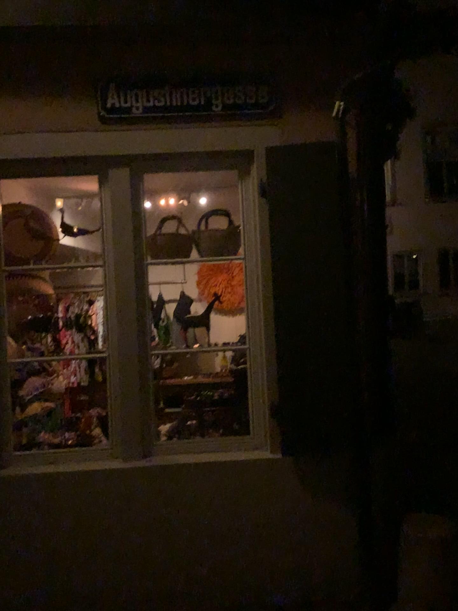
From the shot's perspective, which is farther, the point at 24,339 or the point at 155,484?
the point at 24,339

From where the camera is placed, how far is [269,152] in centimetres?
257

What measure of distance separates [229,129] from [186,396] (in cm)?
140

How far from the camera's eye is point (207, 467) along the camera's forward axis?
8.40ft

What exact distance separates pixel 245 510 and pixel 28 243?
214cm

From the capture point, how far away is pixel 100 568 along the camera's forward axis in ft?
8.16

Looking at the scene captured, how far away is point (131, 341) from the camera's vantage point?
2.59 metres

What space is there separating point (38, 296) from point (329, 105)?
6.31 ft

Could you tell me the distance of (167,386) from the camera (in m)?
2.65

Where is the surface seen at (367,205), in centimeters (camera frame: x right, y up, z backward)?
(72, 48, -262)

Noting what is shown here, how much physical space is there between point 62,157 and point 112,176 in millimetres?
267

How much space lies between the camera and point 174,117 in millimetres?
2562

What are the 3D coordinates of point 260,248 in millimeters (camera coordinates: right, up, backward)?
(163, 257, -2586)

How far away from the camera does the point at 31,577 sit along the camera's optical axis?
2.47 meters

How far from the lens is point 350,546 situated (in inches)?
99.9

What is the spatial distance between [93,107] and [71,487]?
1.88 meters

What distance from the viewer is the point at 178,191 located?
4.19 meters

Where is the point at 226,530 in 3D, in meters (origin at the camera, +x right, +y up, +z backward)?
(-0.01, -1.14, -2.52)

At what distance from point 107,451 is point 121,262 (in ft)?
3.14
